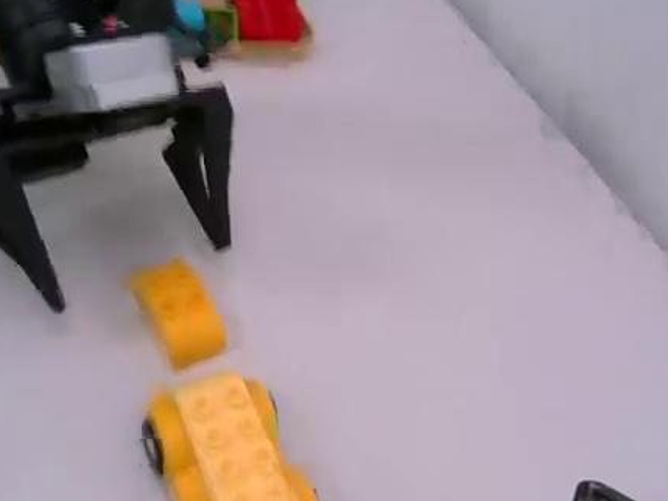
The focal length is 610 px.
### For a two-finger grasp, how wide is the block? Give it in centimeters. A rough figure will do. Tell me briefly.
4 centimeters or so.

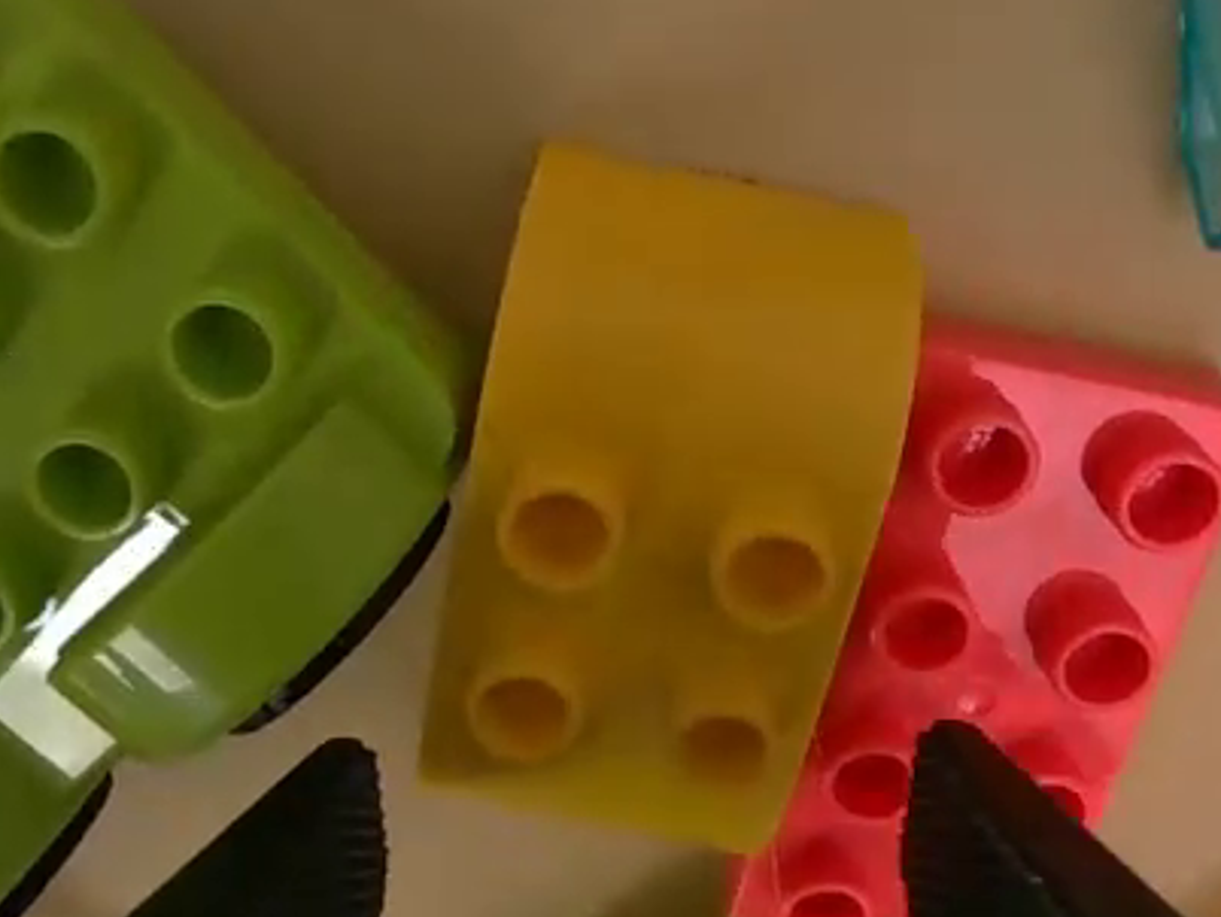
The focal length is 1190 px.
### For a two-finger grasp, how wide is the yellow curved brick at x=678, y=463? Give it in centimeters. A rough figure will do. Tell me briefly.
3 centimeters or so.

